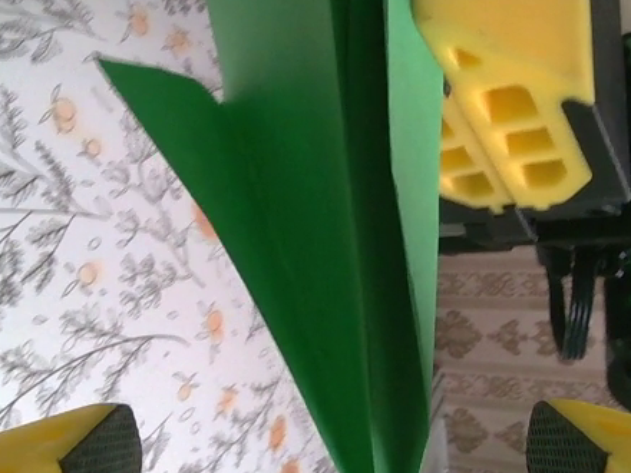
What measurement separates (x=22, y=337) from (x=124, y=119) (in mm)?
107

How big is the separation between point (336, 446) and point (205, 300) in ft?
0.737

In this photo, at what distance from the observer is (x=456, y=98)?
11.4cm

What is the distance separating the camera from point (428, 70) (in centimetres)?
10.4

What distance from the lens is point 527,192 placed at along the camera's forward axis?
0.132 m

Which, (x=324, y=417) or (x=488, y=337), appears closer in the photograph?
(x=324, y=417)

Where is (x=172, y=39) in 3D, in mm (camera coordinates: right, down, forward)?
(-75, -104, 292)

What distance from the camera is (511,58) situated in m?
0.102

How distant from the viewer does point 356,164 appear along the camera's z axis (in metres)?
0.092

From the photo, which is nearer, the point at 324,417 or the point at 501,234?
the point at 324,417

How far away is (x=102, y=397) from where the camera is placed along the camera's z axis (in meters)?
0.248

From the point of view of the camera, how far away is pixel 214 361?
318 mm

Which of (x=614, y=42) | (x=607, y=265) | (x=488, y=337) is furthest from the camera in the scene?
(x=488, y=337)

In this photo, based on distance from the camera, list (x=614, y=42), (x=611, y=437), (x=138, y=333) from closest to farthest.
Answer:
(x=611, y=437) < (x=614, y=42) < (x=138, y=333)

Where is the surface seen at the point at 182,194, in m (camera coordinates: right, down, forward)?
(-0.070, -0.022, 0.297)

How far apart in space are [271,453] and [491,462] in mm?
488

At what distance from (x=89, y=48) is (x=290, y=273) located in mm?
191

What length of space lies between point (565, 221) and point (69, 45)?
206mm

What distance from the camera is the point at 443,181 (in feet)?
0.460

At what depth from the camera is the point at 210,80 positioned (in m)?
0.321

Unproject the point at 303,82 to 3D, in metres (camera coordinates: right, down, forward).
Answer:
(-0.002, -0.027, 0.098)

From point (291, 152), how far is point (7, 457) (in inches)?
2.49

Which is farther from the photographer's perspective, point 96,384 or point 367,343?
point 96,384
